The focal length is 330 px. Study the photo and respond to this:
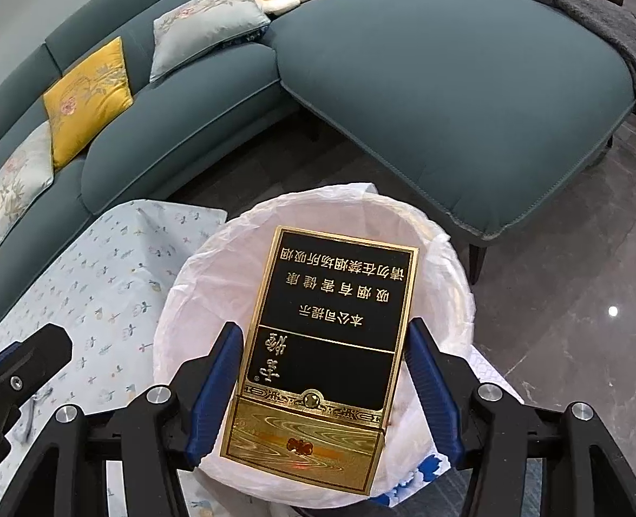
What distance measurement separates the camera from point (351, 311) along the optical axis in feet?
0.376

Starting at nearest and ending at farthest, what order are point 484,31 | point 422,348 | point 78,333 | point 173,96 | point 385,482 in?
point 422,348, point 385,482, point 78,333, point 484,31, point 173,96

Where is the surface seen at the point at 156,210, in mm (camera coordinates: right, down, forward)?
(-258, -75, 487)

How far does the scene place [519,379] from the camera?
0.527m

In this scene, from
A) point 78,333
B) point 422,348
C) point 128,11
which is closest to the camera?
point 422,348

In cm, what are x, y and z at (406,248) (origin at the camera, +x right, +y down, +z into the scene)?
(3.2, -0.3, 11.9)

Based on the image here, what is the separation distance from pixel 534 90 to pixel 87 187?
107.6 centimetres

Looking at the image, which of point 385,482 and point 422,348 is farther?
point 385,482

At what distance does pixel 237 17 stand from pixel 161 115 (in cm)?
39.1

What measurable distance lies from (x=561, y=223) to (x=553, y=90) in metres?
0.409

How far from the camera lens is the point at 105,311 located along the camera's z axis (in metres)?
0.347

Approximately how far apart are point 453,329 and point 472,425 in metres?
0.126

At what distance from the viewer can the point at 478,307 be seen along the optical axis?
63.6 centimetres

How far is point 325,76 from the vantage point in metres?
0.612

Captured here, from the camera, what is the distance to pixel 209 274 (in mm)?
303

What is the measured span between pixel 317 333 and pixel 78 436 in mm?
82

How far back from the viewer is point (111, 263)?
0.396 metres

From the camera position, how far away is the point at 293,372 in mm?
110

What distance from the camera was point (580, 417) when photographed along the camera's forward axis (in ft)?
0.187

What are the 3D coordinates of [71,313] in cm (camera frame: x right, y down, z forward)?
(-34.7, 8.1, 37.4)

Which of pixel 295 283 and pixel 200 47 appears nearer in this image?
pixel 295 283

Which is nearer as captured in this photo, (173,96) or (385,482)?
(385,482)

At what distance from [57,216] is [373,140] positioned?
2.999ft
